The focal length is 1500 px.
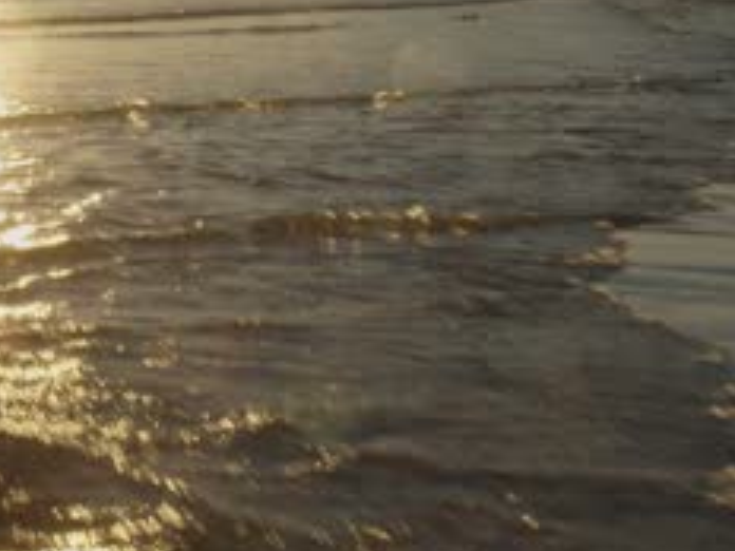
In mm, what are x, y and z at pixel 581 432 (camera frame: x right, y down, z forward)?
(493, 373, 3843)

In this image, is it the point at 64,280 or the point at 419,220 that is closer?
the point at 64,280

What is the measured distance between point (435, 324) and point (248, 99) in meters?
7.17

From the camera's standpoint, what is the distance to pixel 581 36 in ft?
60.6

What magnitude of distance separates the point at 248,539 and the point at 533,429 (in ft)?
3.41

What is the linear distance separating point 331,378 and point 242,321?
2.36 feet

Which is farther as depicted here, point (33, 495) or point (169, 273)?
point (169, 273)

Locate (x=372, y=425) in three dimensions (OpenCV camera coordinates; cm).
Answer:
(0, 37, 382)

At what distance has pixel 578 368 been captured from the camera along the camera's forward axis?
4409mm

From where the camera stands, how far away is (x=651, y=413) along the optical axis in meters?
3.99

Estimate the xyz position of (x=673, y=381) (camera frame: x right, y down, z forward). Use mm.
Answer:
(781, 275, 4276)

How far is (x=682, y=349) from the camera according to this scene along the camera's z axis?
4638 millimetres

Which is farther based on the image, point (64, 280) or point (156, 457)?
point (64, 280)

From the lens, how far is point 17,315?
15.9 feet

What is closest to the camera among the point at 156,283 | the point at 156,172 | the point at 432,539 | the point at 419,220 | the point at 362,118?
the point at 432,539

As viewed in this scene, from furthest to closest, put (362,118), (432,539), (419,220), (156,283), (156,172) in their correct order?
(362,118), (156,172), (419,220), (156,283), (432,539)

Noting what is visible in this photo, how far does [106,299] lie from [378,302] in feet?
3.02

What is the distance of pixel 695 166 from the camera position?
8.41m

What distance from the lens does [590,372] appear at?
4.38m

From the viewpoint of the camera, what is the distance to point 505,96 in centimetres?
1206

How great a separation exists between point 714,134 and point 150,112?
3874mm

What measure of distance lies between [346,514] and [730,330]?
2.08 m

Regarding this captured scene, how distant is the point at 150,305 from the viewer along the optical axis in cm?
504
